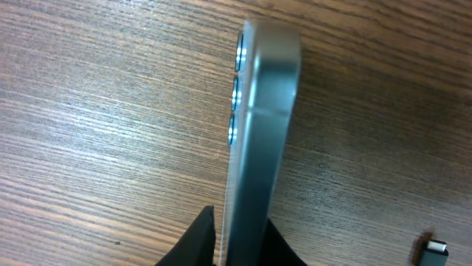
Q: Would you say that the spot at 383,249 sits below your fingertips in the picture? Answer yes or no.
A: Yes
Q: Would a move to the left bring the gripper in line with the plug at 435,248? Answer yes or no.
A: No
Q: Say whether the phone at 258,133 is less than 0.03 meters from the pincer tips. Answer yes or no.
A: No
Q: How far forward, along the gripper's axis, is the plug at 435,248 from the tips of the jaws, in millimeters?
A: Roughly 28 millimeters
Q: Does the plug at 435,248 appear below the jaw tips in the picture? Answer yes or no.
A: Yes
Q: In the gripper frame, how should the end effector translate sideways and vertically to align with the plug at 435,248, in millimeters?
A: 121 millimeters right, then 53 millimeters down
